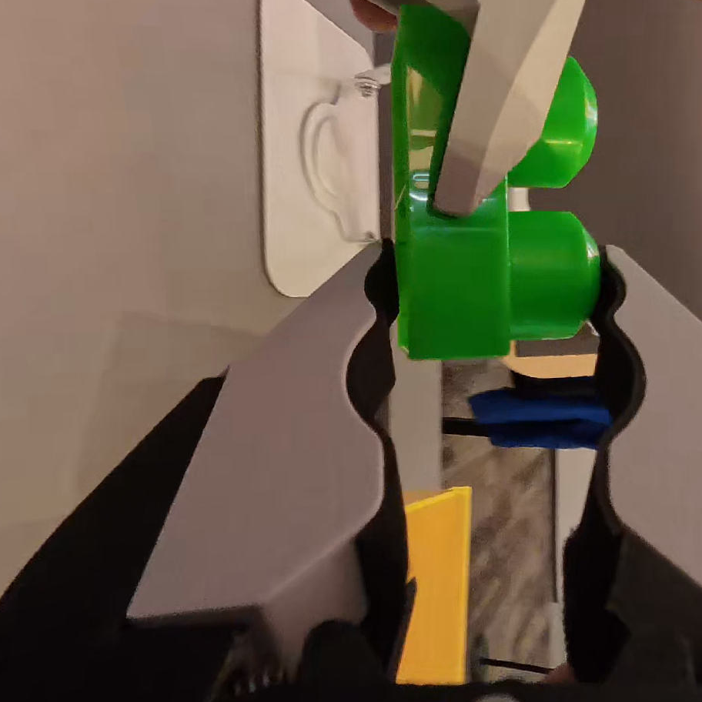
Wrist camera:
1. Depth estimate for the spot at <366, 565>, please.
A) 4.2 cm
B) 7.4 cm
B
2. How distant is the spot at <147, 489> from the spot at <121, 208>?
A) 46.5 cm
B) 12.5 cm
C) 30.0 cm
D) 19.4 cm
C
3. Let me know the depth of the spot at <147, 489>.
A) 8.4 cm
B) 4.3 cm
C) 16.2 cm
A
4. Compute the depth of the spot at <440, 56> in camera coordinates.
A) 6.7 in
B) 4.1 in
B
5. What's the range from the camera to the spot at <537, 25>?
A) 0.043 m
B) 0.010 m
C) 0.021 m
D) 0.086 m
D
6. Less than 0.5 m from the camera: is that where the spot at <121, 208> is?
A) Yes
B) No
A
